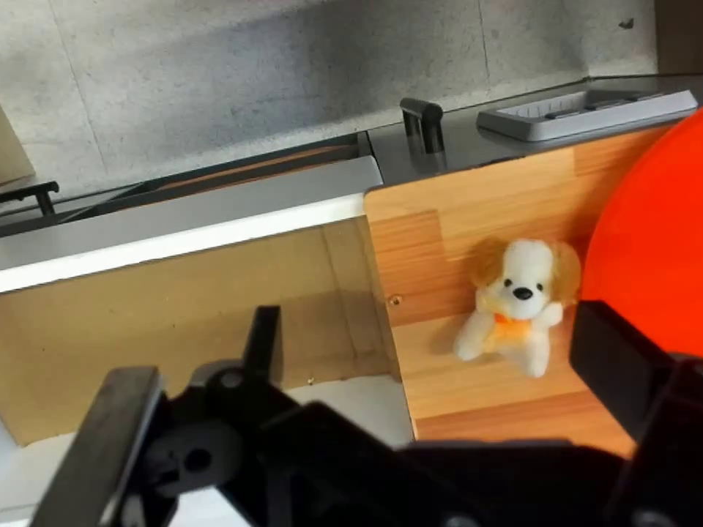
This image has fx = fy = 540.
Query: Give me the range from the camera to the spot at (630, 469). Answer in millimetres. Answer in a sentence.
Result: The camera is separated from the spot at (630, 469) by 80mm.
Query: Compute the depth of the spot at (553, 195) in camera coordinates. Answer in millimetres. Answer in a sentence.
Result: The distance from the camera to the spot at (553, 195) is 278mm.
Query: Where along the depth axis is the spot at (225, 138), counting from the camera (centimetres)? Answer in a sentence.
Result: Seen from the camera, the spot at (225, 138) lies at a depth of 84.1cm.
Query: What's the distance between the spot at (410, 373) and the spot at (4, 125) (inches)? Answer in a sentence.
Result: distance from the spot at (410, 373) to the spot at (4, 125) is roughly 32.8in
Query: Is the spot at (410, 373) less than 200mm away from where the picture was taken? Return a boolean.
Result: False
